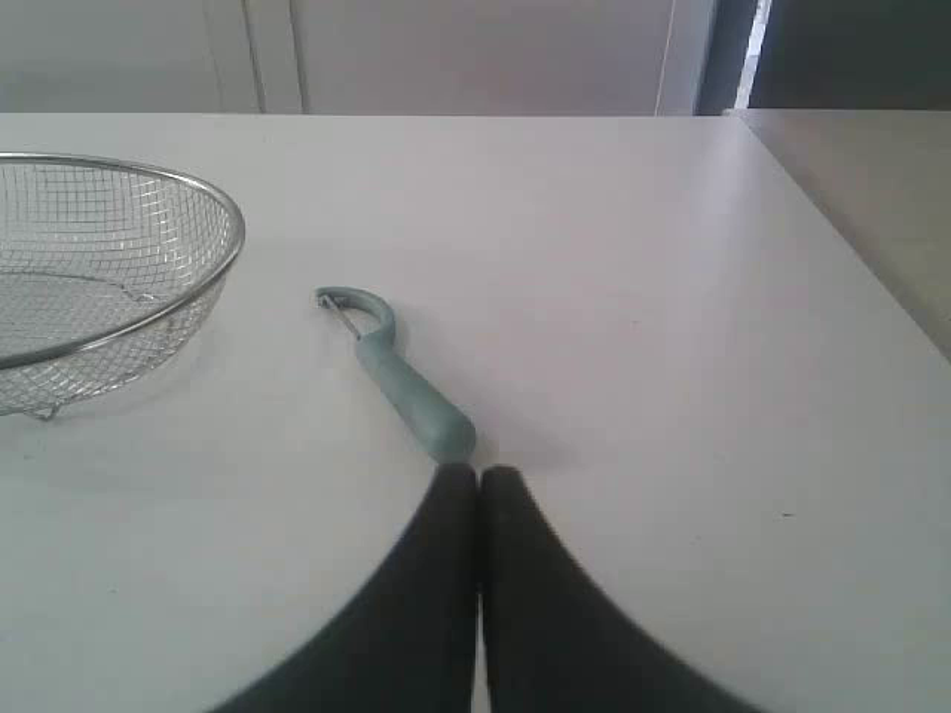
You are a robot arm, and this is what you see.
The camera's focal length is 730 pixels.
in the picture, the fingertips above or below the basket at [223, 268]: below
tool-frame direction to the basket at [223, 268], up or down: down
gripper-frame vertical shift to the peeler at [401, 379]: down: 0.082 metres
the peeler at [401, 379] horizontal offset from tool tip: left: 0.033 metres
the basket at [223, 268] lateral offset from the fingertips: left: 0.116 metres
